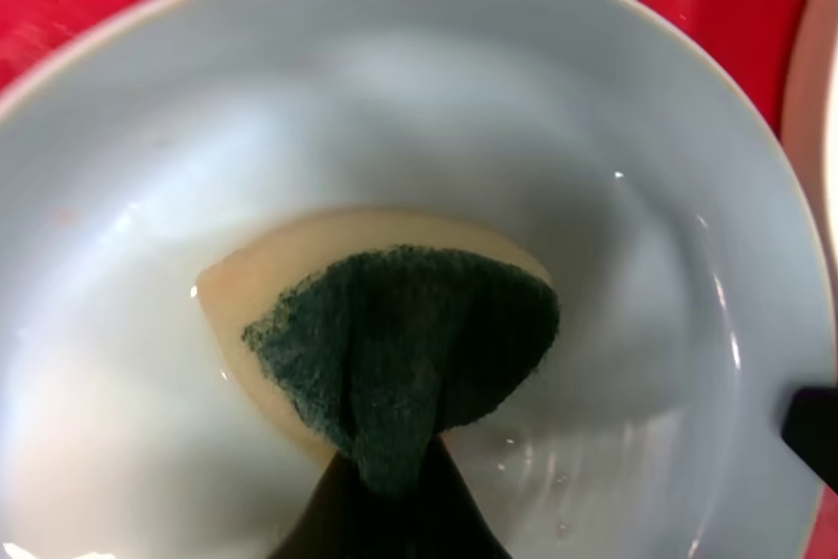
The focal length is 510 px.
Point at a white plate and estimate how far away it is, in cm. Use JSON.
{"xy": [534, 117], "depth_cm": 9.6}
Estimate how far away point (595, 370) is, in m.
0.115
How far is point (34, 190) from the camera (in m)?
0.074
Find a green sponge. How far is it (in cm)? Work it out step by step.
Pixel: (405, 336)
Endpoints: (337, 261), (484, 413)
Size in pixels = √((484 − 337)² + (413 − 261)²) = 211 px
Actual size ≈ 3.6 cm
Distance = focal length × actual size ÷ size in pixels = 510 × 3.6 ÷ 211 = 8.7 cm
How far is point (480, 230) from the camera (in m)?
0.098
